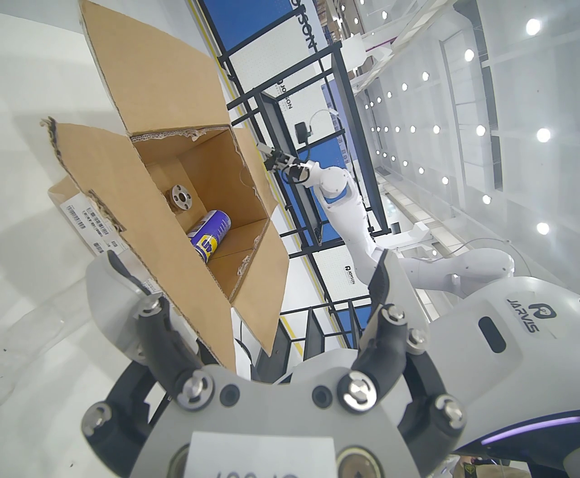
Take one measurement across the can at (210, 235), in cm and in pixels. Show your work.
Physical size ~ 6.0 cm
Edge pixels: (197, 226), (221, 242)
Size in pixels = sqrt((221 - 197)**2 + (242 - 226)**2) = 29 px
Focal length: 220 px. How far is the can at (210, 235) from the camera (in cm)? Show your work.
Distance from the camera = focal length * physical size / size in pixels = 220 * 6.0 / 29 = 45.5 cm
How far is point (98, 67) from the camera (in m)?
0.18
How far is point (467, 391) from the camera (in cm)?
30.9
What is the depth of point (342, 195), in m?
0.62
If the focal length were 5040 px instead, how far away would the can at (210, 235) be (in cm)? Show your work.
Distance from the camera = focal length * physical size / size in pixels = 5040 * 6.0 / 29 = 1042.8 cm
